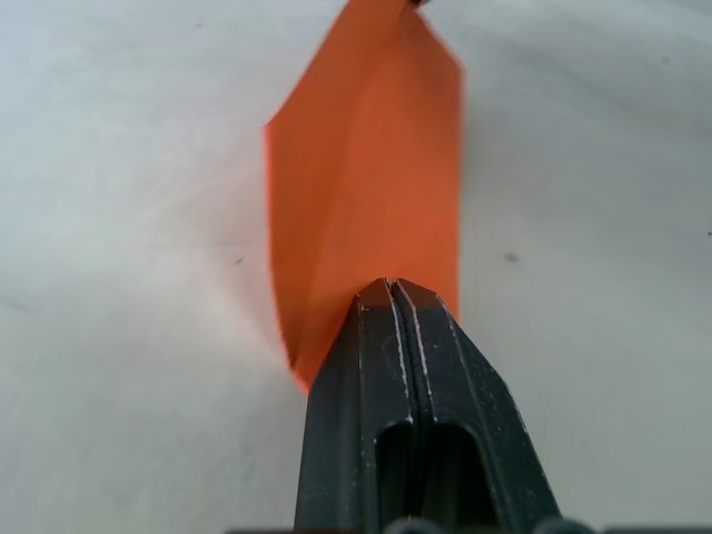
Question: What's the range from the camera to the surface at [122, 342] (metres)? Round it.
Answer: From the lens, the surface at [122, 342] is about 0.10 m away.

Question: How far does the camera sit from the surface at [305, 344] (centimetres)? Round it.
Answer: Along the camera's viewing axis, the surface at [305, 344] is 9 cm out.

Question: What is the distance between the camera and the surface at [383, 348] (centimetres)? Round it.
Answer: In this image, the depth of the surface at [383, 348] is roughly 7 cm.

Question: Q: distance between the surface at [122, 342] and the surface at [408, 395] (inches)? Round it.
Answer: The 3D distance between the surface at [122, 342] and the surface at [408, 395] comes to 3 in.

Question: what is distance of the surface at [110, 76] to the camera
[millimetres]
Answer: The estimated depth of the surface at [110, 76] from the camera is 159 mm.

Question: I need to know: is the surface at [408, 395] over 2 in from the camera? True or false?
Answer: True.

